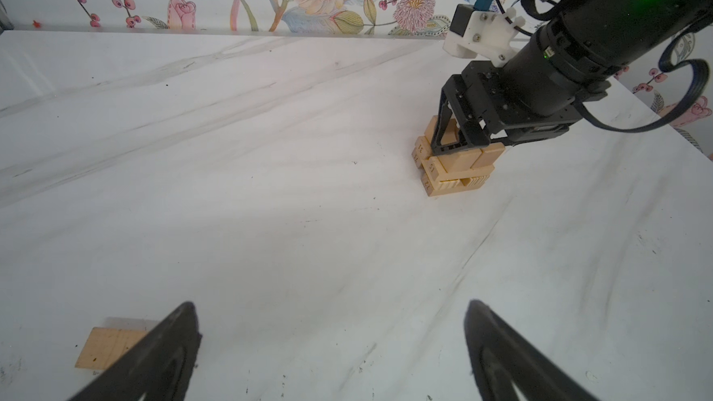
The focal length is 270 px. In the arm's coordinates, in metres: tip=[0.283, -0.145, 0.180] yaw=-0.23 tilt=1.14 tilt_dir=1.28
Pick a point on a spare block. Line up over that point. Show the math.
Spare block: pixel (112, 342)
Where the gripper would land: (303, 362)
Gap right in the picture ≈ -0.147 m
Gap up in the picture ≈ 0.011 m
Picture right, in the arm's axes = (cos(yaw), sin(yaw)) = (cos(-0.23), sin(-0.23)) = (0.974, -0.228)
Picture up, in the arm's axes = (-sin(yaw), cos(yaw)) = (0.228, 0.974)
Move = gap right × picture right + gap up × picture up = -0.147 × (0.974, -0.228) + 0.011 × (0.228, 0.974) = (-0.141, 0.044) m
New position = tip + move = (0.283, -0.145) + (-0.141, 0.044) = (0.142, -0.101) m
Distance to move = √((-0.141)² + 0.044²) = 0.148 m
Lined up to begin with (within 0.02 m)? 0.148 ≥ 0.02, so no
